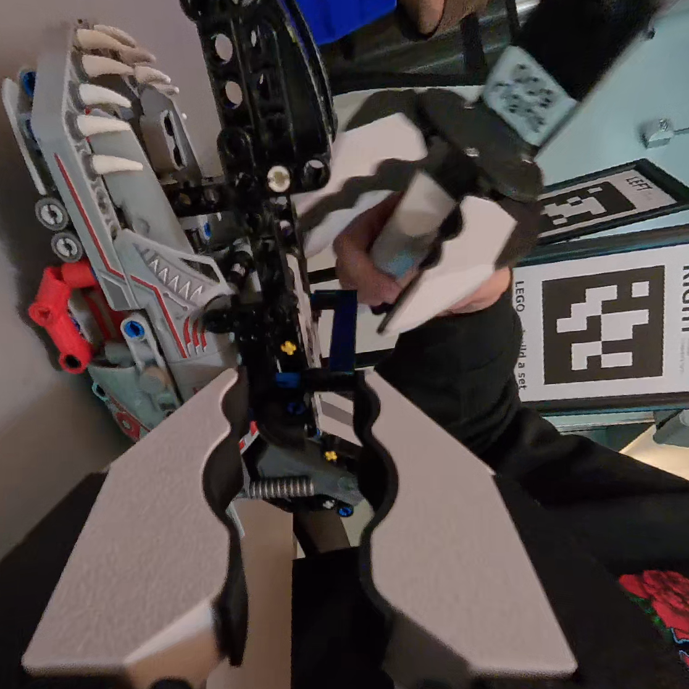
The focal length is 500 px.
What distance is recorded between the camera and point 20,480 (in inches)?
4.98

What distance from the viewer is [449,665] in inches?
2.35

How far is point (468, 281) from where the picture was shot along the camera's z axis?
8.30 inches

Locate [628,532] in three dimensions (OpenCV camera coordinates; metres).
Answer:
(0.205, 0.141, 0.364)

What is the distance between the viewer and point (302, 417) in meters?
0.16

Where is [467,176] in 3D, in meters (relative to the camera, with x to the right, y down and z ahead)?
(0.056, -0.075, 0.258)

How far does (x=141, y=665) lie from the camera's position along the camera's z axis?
0.06 metres

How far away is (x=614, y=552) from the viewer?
1.165 ft

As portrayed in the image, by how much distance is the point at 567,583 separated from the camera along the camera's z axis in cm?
7.2

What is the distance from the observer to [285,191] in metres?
0.12

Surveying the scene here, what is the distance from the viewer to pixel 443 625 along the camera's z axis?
0.06m
